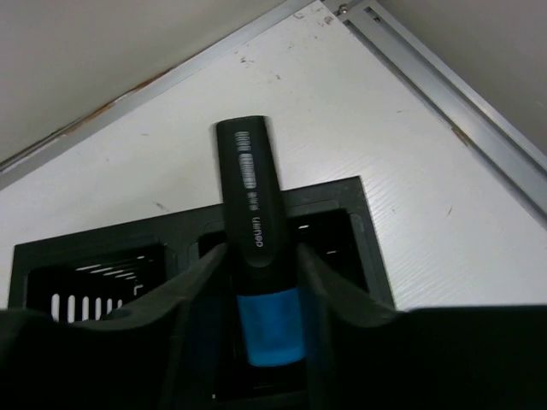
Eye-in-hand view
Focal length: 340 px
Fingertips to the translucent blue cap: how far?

1.1 inches

